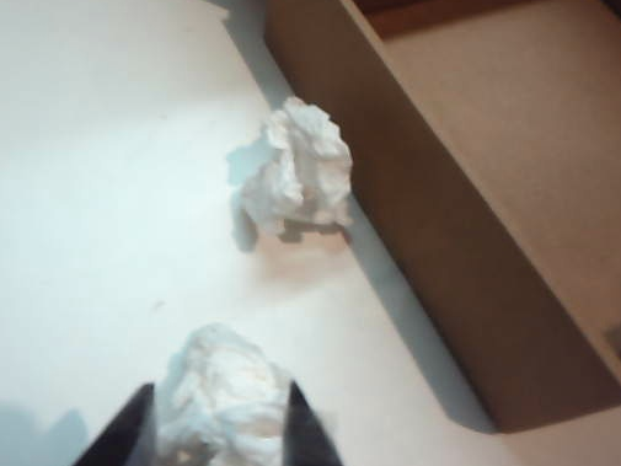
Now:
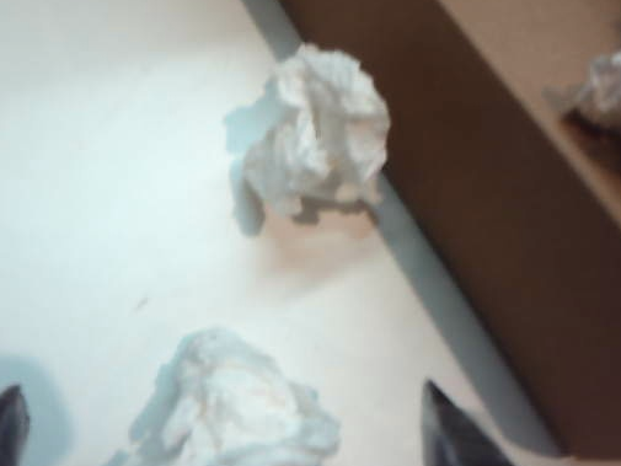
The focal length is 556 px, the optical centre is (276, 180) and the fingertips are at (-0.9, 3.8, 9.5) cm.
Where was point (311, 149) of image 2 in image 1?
[290, 182]
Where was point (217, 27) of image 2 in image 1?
[222, 81]
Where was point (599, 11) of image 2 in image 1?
[551, 60]
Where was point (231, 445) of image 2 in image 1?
[223, 406]
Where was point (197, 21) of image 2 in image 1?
[205, 76]
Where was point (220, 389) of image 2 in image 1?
[216, 365]
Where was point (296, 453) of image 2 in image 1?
[269, 408]
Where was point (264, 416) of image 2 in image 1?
[249, 387]
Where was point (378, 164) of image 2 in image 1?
[343, 193]
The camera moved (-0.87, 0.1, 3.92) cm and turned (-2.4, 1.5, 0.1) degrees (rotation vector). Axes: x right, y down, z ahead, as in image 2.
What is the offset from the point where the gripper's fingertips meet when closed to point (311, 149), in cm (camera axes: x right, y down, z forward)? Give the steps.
Same point in image 1: (290, 182)
Lens distortion: small
Without the rotation = (290, 182) rotated by (2.4, -1.5, -0.1) degrees = (275, 159)
Disparity in x = 275 − 311 = -36 px
Pixels from centre = 275 − 276 = -1 px
Depth = (focal length × move right − pixels from centre × move ahead) ÷ disparity = (556 × (-0.87) − (-1) × 3.92) ÷ (-36) = (-483.72 − (-3.92)) ÷ (-36) = -479.8 ÷ (-36) = 13.3 cm
Right of the camera = (x − centre x) × depth ÷ focal length = (311 − 276) × 13.3 ÷ 556 = 0.8 cm
Down from the camera = (y − centre y) × depth ÷ focal length = (149 − 180) × 13.3 ÷ 556 = -0.7 cm
Offset = (right, down, depth) − fingertips = (0.8, -0.7, 13.3) − (-0.9, 3.8, 9.5) = (1.7, -4.5, 3.8) cm
Between the fingers? no
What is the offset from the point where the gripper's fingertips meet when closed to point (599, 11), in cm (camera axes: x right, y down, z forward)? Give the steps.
Same point in image 1: (551, 60)
Lens distortion: small
Without the rotation = (551, 60) rotated by (2.4, -1.5, -0.1) degrees = (536, 37)
Disparity in x = 536 − 599 = -63 px
Pixels from centre = 536 − 276 = 260 px
Depth = (focal length × move right − pixels from centre × move ahead) ÷ disparity = (556 × (-0.87) − 260 × 3.92) ÷ (-63) = (-483.72 − 1019.2) ÷ (-63) = -1502.92 ÷ (-63) = 23.9 cm
Right of the camera = (x − centre x) × depth ÷ focal length = (599 − 276) × 23.9 ÷ 556 = 13.9 cm
Down from the camera = (y − centre y) × depth ÷ focal length = (11 − 180) × 23.9 ÷ 556 = -7.3 cm
Offset = (right, down, depth) − fingertips = (13.9, -7.3, 23.9) − (-0.9, 3.8, 9.5) = (14.8, -11.1, 14.4) cm
Between the fingers? no
